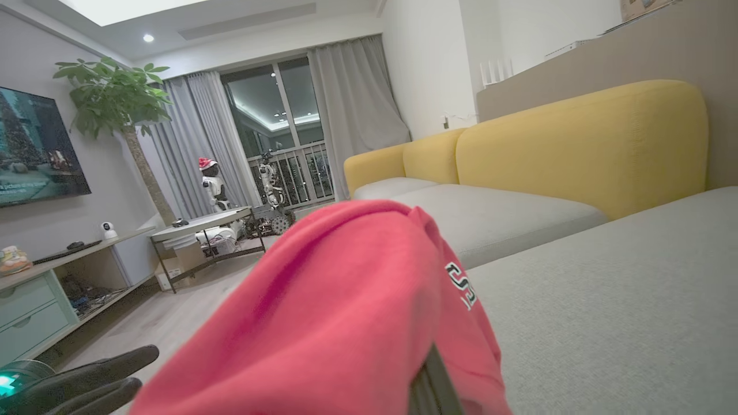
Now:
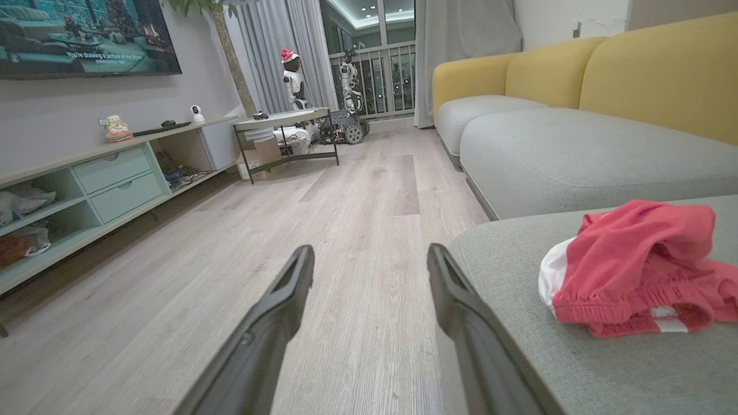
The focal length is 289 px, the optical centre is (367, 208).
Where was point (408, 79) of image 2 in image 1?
[324, 171]
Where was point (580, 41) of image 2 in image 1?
[448, 132]
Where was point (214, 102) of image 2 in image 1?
[128, 215]
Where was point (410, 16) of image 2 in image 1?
[318, 118]
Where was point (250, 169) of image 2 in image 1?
[171, 278]
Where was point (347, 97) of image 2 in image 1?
[269, 193]
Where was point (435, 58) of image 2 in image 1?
[343, 153]
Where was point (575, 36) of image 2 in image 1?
[446, 127]
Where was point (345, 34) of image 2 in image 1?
[262, 136]
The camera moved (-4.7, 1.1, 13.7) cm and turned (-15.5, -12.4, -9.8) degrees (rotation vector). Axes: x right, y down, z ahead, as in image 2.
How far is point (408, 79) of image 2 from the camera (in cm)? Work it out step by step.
Same point in image 1: (324, 171)
Lens distortion: small
Corrected for the turn = (324, 171) rotated by (15.5, 12.4, 9.8) degrees = (401, 85)
Parallax in x = 401 - 408 = -7 px, too small to triangulate
Estimated depth ~ 377.1 cm
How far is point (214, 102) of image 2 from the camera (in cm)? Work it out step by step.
Same point in image 1: (128, 215)
Lens distortion: small
Corrected for the turn = (128, 215) rotated by (15.5, 12.4, 9.8) degrees = (219, 107)
Parallax in x = 219 - 214 = 5 px, too small to triangulate
Estimated depth ~ 270.4 cm
